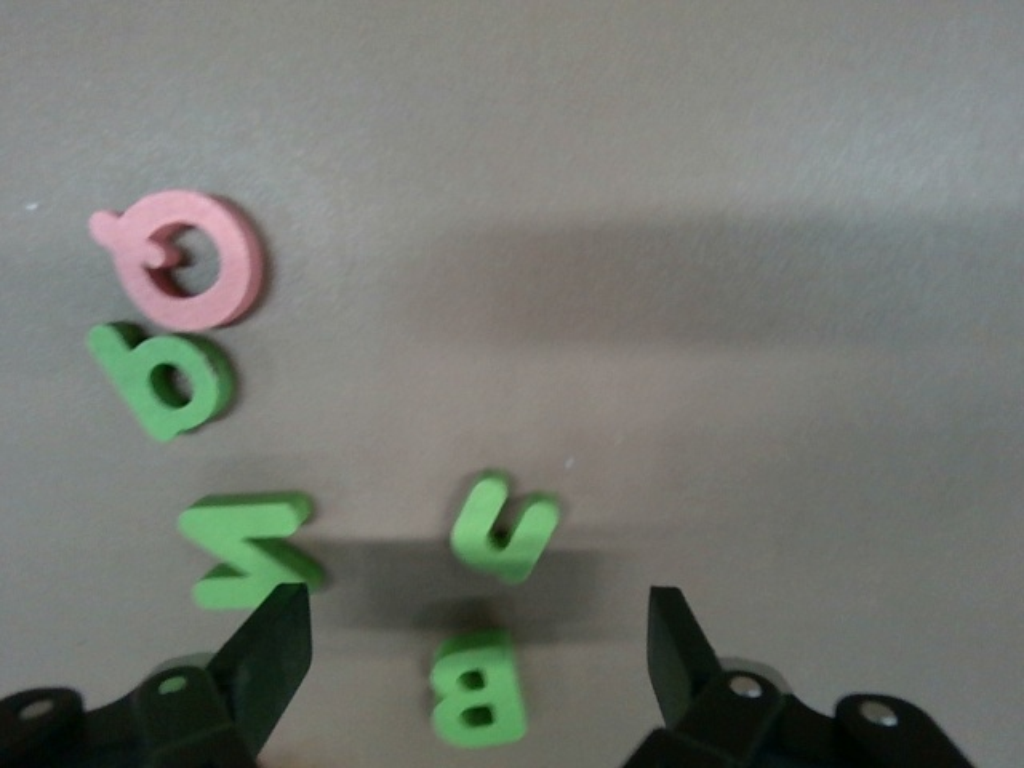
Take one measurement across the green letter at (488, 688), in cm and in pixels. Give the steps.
Physical size ≈ 2.3 cm
Endpoints: (437, 697), (518, 683)
Apparent size = sqrt((518 - 437)^2 + (697 - 683)^2) = 82 px
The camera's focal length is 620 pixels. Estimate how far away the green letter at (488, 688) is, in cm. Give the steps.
Distance from the camera = focal length * physical size / apparent size = 620 * 2.3 / 82 = 17.4 cm
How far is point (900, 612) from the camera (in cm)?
17.3
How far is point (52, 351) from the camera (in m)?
0.159
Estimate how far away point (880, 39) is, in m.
0.140
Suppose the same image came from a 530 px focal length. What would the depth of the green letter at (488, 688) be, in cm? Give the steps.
Distance from the camera = focal length * physical size / apparent size = 530 * 2.3 / 82 = 14.9 cm
